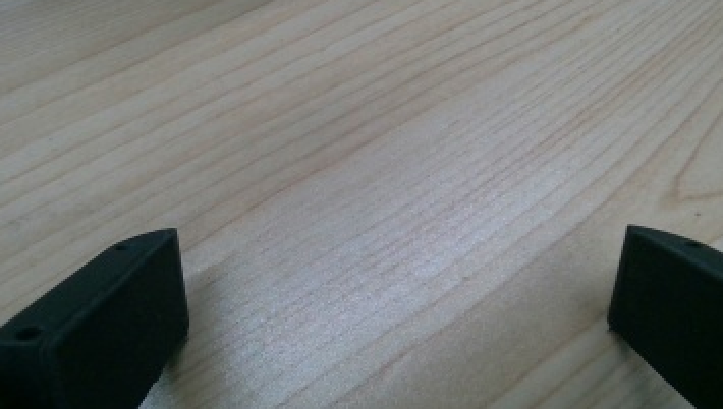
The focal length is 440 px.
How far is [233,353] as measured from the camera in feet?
0.370

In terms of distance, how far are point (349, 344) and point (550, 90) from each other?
4.32 inches

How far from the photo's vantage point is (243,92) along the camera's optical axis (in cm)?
15.3

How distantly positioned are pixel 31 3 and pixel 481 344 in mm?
210

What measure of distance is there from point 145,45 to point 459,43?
0.116 m

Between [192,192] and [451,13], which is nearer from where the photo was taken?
[192,192]

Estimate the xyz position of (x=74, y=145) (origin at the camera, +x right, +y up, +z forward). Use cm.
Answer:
(-9.4, 1.9, 14.3)

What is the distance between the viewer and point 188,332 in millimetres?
115

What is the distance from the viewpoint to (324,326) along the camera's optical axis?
11.6cm

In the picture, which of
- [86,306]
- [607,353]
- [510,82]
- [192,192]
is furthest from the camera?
[510,82]

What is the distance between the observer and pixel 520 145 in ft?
0.472

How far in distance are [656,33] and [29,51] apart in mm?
233

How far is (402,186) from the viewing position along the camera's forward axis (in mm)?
137

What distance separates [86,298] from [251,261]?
6.2cm

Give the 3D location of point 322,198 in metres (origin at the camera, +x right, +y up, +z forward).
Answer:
(-0.012, 0.002, 0.134)

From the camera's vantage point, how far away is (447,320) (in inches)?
4.62

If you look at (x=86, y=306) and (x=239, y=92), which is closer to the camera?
(x=86, y=306)

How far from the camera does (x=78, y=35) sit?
0.166 metres

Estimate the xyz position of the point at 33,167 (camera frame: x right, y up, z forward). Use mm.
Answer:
(-105, 12, 138)

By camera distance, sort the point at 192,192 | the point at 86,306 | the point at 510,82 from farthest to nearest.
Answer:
1. the point at 510,82
2. the point at 192,192
3. the point at 86,306

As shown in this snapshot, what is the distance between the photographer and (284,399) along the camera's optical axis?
10.8cm

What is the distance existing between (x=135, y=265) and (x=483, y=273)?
0.088 meters
